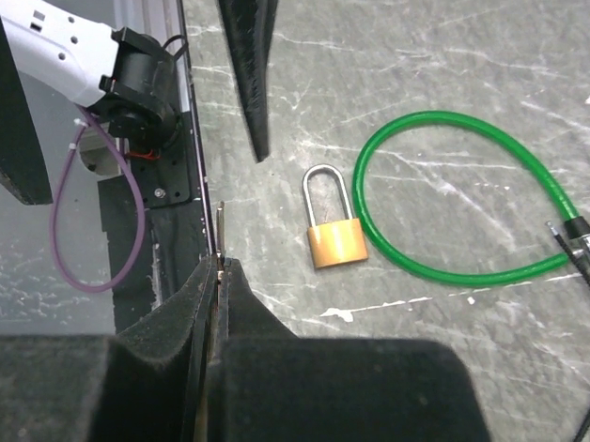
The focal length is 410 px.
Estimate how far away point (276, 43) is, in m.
0.514
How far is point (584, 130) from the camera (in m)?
0.434
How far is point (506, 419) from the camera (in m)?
0.387
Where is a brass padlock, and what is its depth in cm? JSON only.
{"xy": [338, 247], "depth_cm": 42.9}
